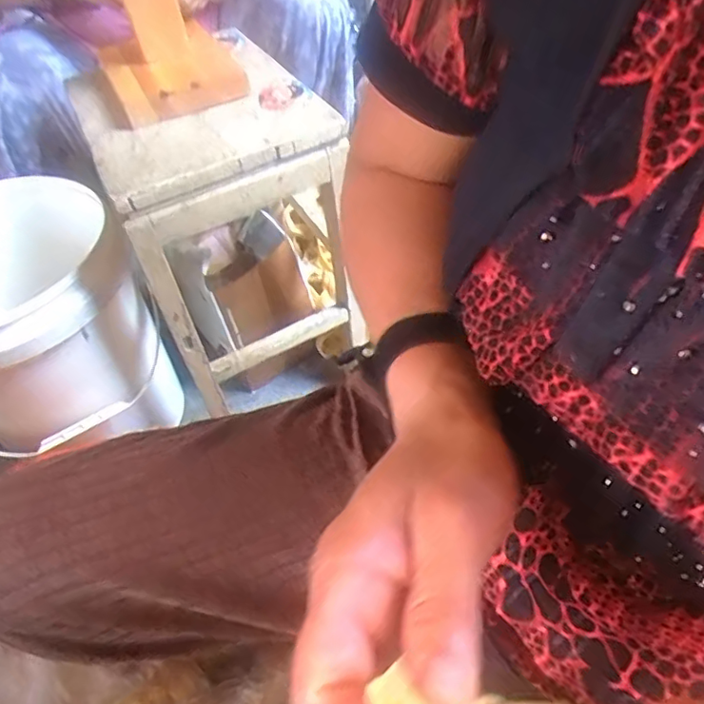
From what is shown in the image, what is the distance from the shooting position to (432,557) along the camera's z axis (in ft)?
0.591

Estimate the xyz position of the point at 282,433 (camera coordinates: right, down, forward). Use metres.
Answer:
(-0.046, 0.054, 0.389)

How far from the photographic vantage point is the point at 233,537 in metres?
0.357

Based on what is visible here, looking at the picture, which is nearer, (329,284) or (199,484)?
(199,484)

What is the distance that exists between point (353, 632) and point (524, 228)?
5.69 inches

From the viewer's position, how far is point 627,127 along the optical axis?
161 mm

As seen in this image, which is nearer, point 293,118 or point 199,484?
point 199,484

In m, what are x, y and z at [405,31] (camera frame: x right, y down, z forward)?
(0.024, -0.143, 0.261)

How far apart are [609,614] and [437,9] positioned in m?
0.262

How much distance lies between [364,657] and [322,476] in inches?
7.82

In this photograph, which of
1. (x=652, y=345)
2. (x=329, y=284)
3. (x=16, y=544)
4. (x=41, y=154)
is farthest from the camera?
(x=329, y=284)

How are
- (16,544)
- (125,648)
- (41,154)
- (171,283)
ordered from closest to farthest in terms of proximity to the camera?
(16,544) → (125,648) → (171,283) → (41,154)

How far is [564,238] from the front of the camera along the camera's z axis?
0.199m

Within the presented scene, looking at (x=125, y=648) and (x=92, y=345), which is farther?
(x=92, y=345)

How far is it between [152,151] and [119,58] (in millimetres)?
227

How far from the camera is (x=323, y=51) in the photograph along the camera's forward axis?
0.971 m

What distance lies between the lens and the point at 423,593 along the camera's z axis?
0.177 meters

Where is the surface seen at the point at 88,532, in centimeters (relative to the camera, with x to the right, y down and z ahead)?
(-15.5, 10.6, 34.5)

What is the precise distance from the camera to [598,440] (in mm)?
201

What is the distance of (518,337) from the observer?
0.209 meters

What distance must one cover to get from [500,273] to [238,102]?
21.92 inches

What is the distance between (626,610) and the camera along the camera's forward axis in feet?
0.782

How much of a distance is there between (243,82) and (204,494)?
1.840 ft
